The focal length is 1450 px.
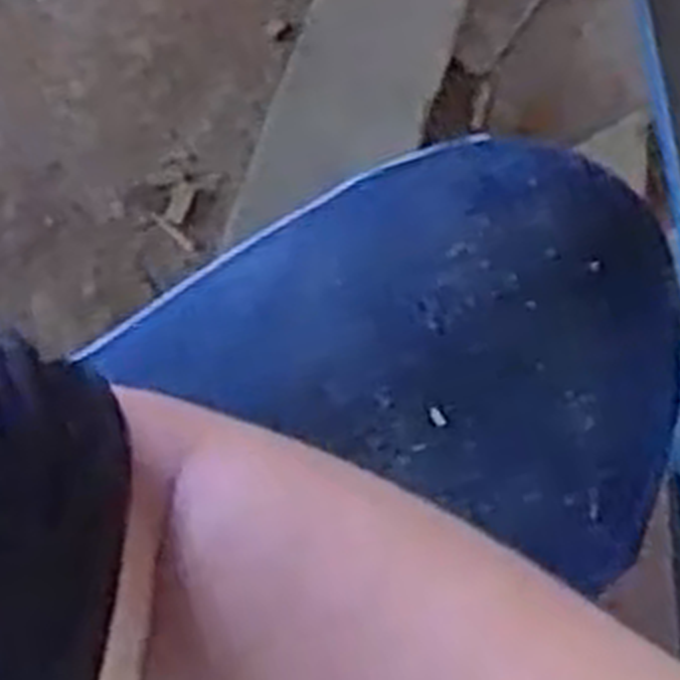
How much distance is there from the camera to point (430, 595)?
318mm

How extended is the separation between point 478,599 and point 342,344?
0.235 m

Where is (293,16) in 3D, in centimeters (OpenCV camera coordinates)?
(-4.3, -29.8, 132.1)

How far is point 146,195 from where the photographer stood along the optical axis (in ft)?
4.248

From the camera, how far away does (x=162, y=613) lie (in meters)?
0.347

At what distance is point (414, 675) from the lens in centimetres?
30.7

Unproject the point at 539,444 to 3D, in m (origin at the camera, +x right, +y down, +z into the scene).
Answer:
(0.072, 0.037, 0.537)

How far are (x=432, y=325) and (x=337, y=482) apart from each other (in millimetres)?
202

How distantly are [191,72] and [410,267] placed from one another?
2.668 ft

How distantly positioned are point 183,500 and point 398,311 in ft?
0.710

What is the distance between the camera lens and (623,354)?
1.792ft

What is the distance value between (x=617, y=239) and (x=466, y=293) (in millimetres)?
63

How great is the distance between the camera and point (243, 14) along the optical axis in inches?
52.41

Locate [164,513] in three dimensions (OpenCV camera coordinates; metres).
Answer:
(-0.041, 0.040, 0.342)

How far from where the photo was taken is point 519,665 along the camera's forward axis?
0.300 metres

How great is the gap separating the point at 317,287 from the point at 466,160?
0.272ft

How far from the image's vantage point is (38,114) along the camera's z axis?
131.0 cm

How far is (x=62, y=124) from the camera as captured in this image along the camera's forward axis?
1308mm
